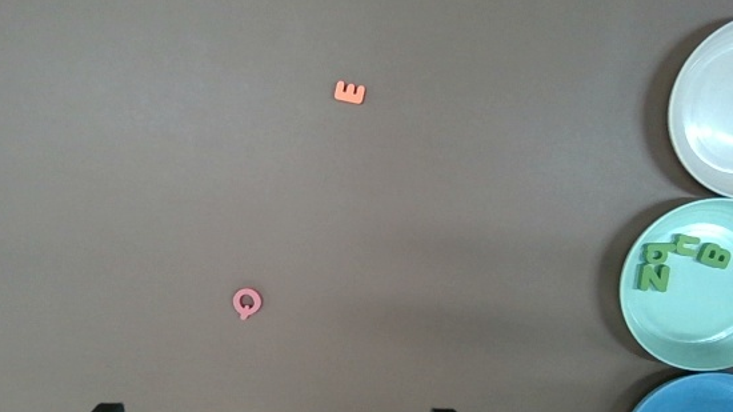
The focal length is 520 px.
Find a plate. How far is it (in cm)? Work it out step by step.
Location: (681, 324)
Edge pixels: (676, 208), (676, 366)
Size in pixels = 366 - 208 = 158 px
Physical size: about 18.3 cm
Distance from the camera = focal length * physical size / size in pixels = 520 * 18.3 / 158 = 60.2 cm
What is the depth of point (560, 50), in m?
0.57
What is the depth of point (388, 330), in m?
0.62
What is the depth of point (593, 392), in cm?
62.2
